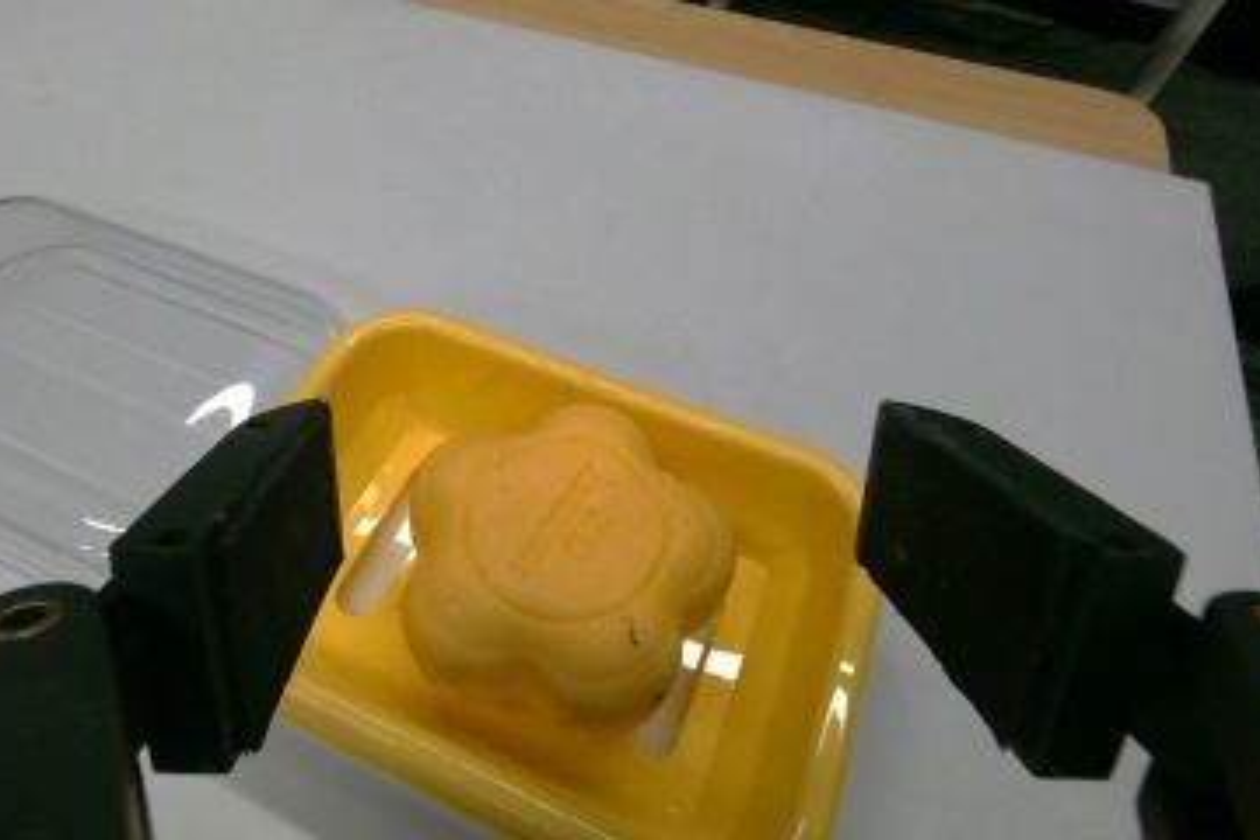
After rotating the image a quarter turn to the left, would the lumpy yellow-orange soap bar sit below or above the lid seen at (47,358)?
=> above
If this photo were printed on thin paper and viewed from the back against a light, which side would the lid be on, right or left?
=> right
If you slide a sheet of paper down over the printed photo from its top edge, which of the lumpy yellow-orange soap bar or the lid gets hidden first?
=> the lid
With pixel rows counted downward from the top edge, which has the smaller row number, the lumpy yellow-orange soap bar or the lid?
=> the lid
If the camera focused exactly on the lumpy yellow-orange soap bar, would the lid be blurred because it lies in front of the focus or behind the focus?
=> behind the focus
